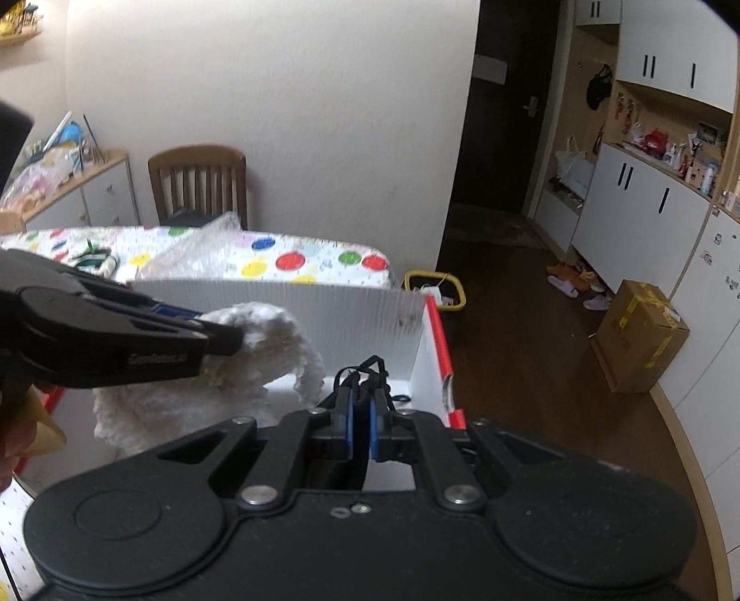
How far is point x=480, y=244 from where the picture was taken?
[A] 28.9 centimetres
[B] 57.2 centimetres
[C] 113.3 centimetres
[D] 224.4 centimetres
D
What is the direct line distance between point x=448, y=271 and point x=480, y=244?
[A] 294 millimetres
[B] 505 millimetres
B
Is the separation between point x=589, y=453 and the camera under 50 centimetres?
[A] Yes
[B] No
B
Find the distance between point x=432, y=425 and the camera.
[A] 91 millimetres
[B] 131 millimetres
A
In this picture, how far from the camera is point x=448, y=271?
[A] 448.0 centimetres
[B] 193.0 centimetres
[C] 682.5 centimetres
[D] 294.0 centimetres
B
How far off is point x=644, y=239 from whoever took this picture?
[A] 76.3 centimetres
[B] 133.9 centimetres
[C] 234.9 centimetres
B
